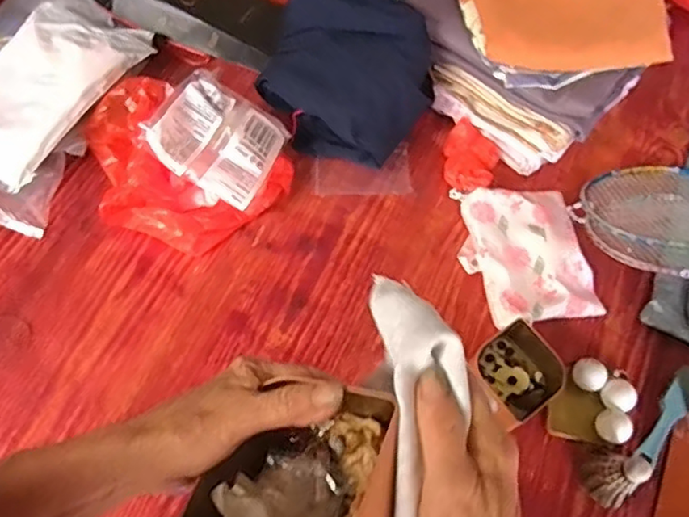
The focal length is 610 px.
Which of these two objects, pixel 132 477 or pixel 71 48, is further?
pixel 71 48

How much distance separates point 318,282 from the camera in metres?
0.822

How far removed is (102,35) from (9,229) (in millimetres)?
354

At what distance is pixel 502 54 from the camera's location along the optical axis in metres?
0.841

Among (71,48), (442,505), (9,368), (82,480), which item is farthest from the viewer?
(71,48)

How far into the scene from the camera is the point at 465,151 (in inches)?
36.00

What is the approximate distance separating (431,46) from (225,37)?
1.129ft

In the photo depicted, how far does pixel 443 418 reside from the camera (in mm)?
289

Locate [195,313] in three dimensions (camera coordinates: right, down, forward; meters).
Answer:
(-0.198, 0.073, 0.793)

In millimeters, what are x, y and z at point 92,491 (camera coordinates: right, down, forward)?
(-133, 122, 314)

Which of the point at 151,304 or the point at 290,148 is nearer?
the point at 151,304

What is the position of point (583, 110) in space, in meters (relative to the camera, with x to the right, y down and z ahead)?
(0.326, -0.203, 0.846)

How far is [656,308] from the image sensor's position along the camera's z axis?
825mm

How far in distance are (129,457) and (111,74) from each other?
73.0 centimetres

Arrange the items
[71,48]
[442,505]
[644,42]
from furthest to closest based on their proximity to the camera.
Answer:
[71,48] > [644,42] > [442,505]

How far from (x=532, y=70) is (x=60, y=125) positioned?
0.662m

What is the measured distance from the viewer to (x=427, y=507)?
27.7cm

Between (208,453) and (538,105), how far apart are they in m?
0.725

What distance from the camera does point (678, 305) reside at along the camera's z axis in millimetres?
813

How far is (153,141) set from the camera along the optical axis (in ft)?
2.553

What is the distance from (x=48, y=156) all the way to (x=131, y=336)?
29.5 centimetres

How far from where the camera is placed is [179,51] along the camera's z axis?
98.2 centimetres
